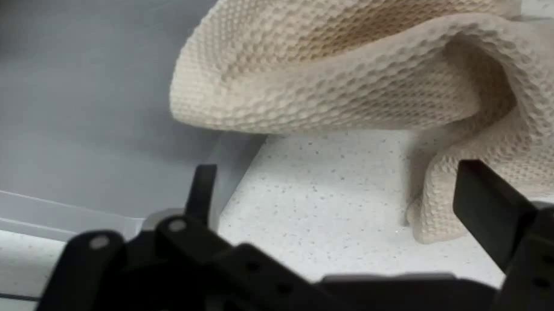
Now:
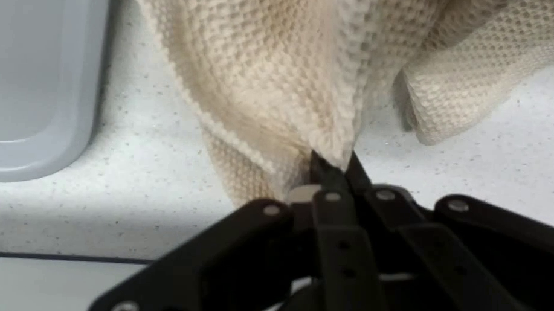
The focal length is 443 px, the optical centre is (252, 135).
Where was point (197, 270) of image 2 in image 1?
on the gripper
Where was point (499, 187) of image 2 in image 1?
hidden
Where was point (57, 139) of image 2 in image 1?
hidden
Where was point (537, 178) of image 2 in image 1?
hidden
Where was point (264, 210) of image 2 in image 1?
on the gripper
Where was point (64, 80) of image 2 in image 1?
hidden
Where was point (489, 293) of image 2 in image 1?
on the gripper
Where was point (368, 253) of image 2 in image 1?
on the gripper
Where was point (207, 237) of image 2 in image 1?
on the gripper
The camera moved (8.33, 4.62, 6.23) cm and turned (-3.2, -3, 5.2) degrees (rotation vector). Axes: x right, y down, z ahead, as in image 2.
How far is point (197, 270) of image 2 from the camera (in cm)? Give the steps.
Same point in image 1: it moves with the camera, so can't triangulate
Depth by eye ~ 9.7 cm
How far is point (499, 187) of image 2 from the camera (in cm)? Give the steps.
Same point in image 1: hidden, so can't triangulate
Depth by eye ~ 33.2 cm
